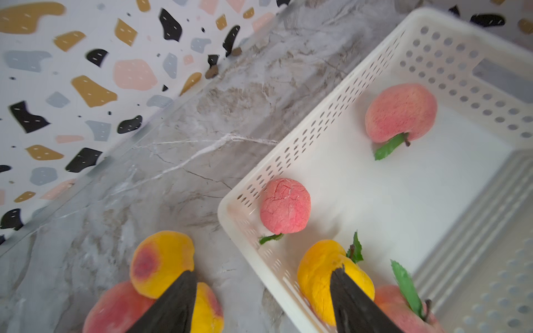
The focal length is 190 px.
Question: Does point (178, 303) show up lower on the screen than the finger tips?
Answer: yes

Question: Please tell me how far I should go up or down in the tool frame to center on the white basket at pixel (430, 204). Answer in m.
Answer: down 0.052 m

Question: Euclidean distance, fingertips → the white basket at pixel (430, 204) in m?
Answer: 0.256 m

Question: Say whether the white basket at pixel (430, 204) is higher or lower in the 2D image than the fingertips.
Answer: higher

